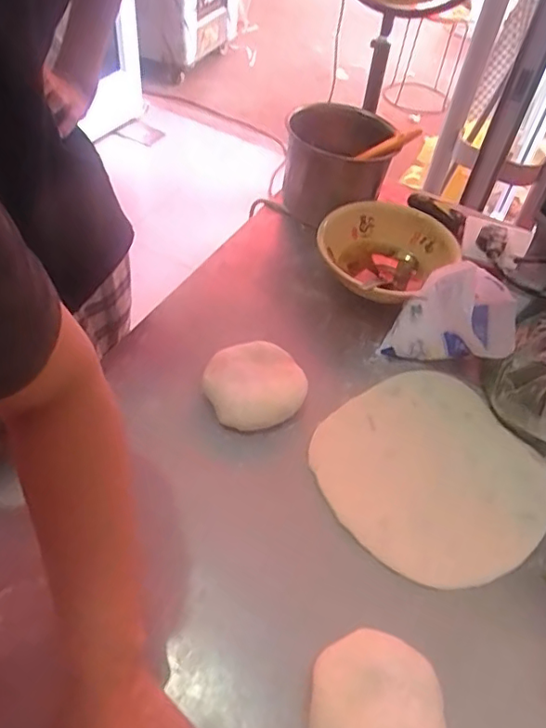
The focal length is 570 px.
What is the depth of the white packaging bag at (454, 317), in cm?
62.7
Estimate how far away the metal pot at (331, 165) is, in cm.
78.3
